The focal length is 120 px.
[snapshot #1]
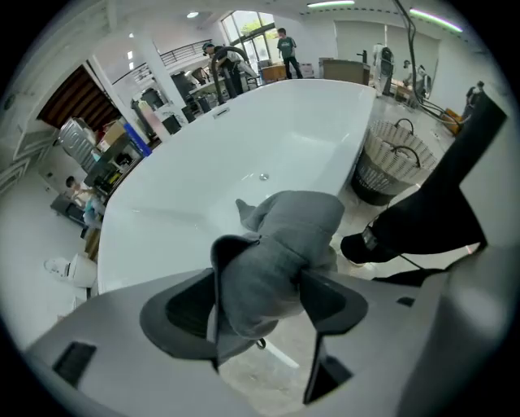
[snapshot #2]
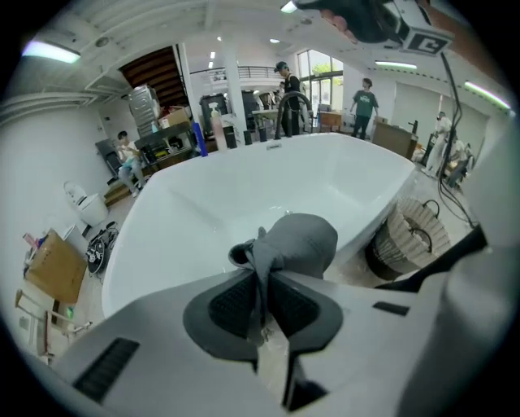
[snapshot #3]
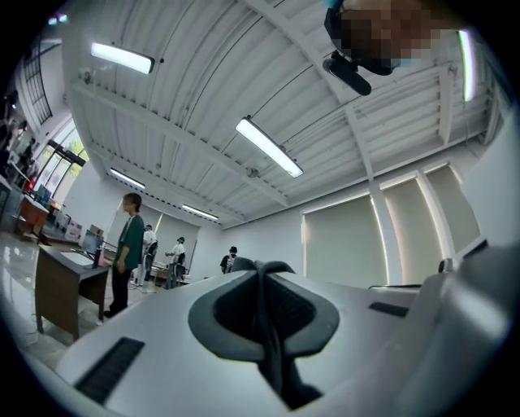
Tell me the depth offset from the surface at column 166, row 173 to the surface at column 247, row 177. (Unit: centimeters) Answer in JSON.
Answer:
{"value_cm": -36.8}
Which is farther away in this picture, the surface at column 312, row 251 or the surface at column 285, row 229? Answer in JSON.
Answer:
{"value": "surface at column 285, row 229"}
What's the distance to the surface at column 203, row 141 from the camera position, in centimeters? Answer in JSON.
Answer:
{"value_cm": 185.7}
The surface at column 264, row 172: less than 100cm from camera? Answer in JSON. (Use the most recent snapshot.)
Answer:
{"value": false}
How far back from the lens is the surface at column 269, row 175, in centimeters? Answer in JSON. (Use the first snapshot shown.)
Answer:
{"value_cm": 84.4}
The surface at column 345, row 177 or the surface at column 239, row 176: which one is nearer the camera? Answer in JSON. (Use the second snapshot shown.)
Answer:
{"value": "surface at column 239, row 176"}
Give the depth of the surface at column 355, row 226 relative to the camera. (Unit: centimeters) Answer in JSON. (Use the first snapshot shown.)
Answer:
{"value_cm": 60.9}
